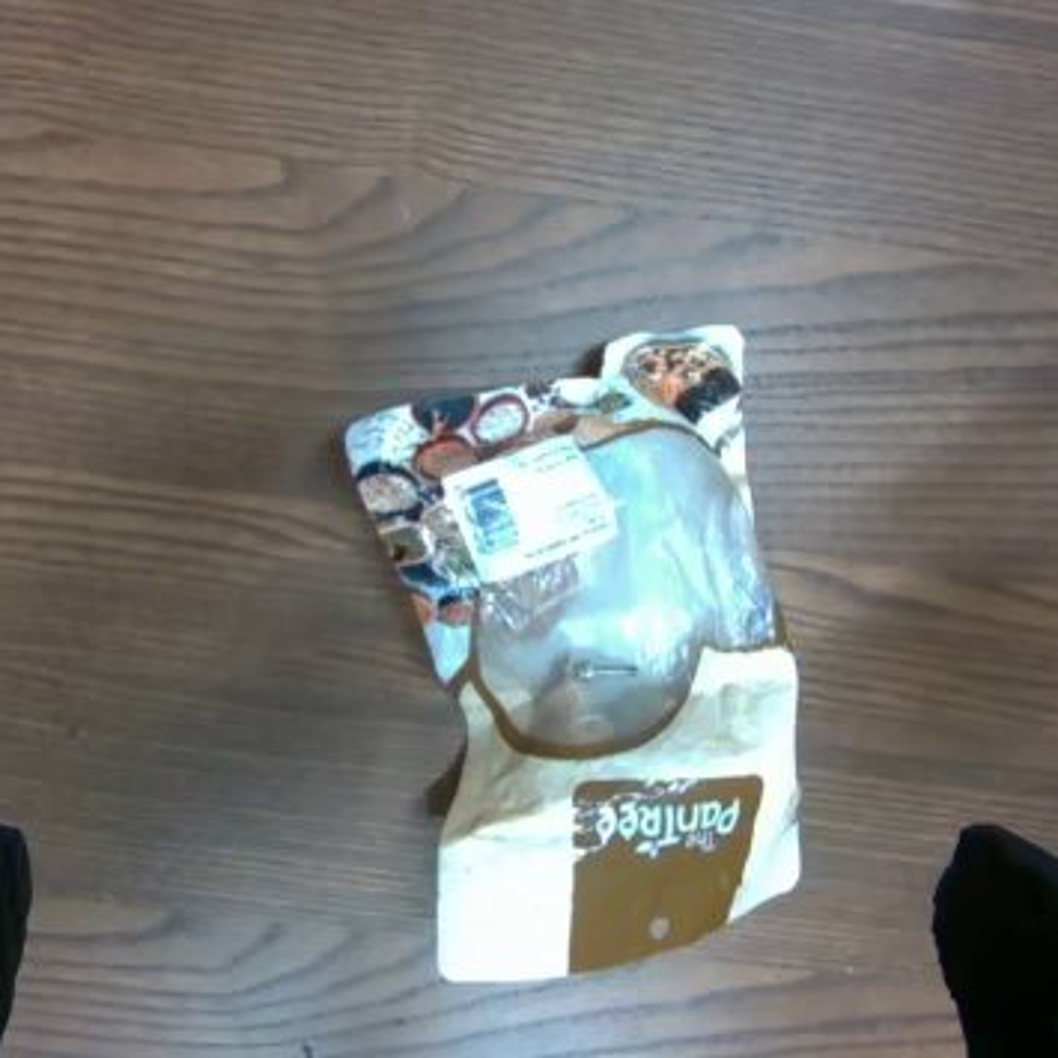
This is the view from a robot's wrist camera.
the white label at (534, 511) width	2 in
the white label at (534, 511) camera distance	12 in
